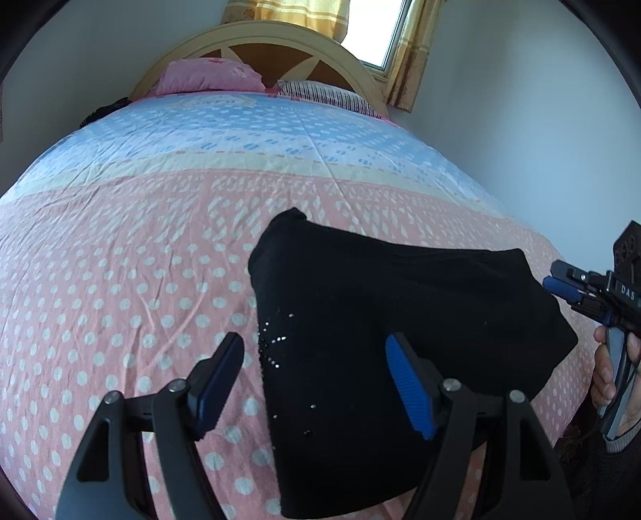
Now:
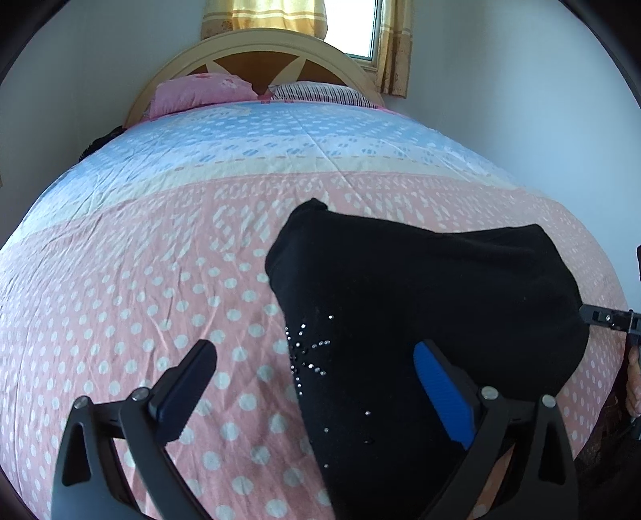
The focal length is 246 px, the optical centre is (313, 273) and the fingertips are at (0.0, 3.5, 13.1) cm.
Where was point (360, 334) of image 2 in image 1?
[333, 334]
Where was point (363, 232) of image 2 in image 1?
[339, 244]
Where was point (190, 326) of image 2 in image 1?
[178, 308]
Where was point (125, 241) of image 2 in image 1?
[120, 217]
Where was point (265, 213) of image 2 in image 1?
[258, 209]
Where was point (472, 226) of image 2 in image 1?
[452, 246]
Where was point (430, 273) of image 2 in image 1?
[403, 288]
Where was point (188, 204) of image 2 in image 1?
[185, 189]
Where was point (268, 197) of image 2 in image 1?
[263, 194]
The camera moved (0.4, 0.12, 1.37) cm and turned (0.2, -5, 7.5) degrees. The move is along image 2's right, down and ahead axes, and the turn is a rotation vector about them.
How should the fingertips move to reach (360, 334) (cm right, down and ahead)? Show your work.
Match in image 1: (333, 334)
Lens distortion: small
Corrected for the turn = (333, 334) rotated by (-0.2, 5, -7.5) degrees = (363, 331)
Shift in x = 363 − 360 = 3 px, too small to triangulate
Depth by eye ≈ 10.3 cm
Right of the camera = (x − centre x) × depth ÷ focal length = (360 − 313) × 10.3 ÷ 246 = 2.0 cm
Down from the camera = (y − centre y) × depth ÷ focal length = (334 − 273) × 10.3 ÷ 246 = 2.6 cm
Offset = (right, down, depth) − fingertips = (2.0, 2.6, 10.3) − (0.0, 3.5, 13.1) = (2.0, -0.9, -2.8) cm
Between the fingers? maybe
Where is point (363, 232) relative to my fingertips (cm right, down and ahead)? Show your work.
Match in image 1: (339, 244)
Lens distortion: small
Corrected for the turn = (339, 244) rotated by (-0.2, 5, -7.5) degrees = (357, 240)
Shift in y = 240 − 232 = 8 px, too small to triangulate
Depth by eye ≈ 13.9 cm
Right of the camera = (x − centre x) × depth ÷ focal length = (363 − 313) × 13.9 ÷ 246 = 2.8 cm
Down from the camera = (y − centre y) × depth ÷ focal length = (232 − 273) × 13.9 ÷ 246 = -2.3 cm
Offset = (right, down, depth) − fingertips = (2.8, -2.3, 13.9) − (0.0, 3.5, 13.1) = (2.8, -5.8, 0.8) cm
Between the fingers? no
